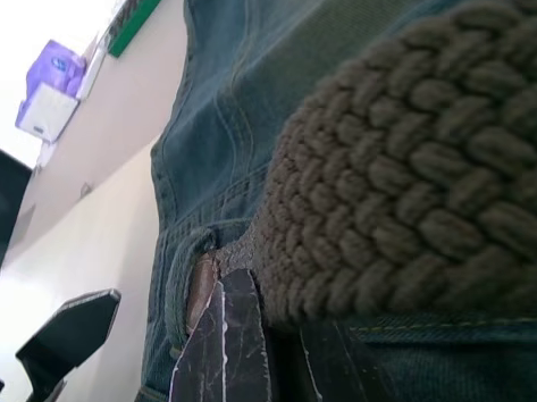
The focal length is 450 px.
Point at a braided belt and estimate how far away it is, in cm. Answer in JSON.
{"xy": [413, 190], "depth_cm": 6.0}
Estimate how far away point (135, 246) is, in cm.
30.2
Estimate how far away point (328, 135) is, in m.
0.064
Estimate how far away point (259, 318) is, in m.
0.071
